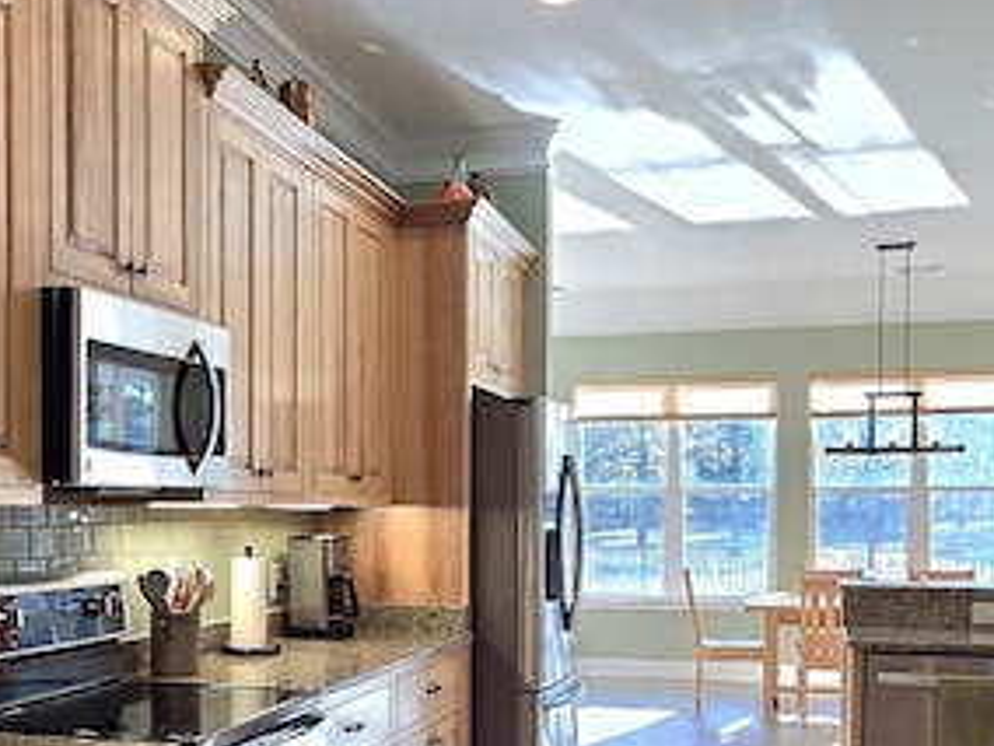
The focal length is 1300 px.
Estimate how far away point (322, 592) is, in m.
4.496
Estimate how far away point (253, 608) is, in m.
4.092
